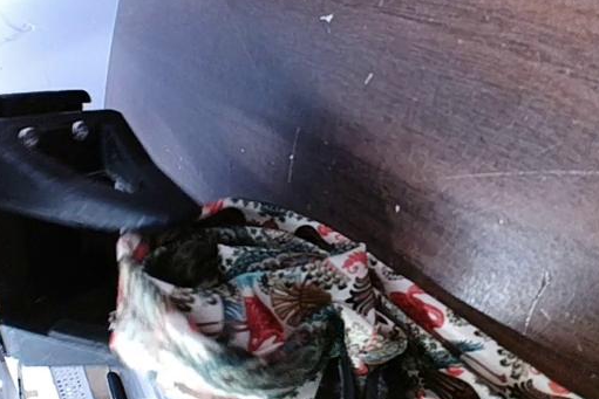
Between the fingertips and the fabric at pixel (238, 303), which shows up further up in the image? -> the fabric at pixel (238, 303)
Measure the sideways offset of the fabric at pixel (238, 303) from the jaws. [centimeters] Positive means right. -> -2.6
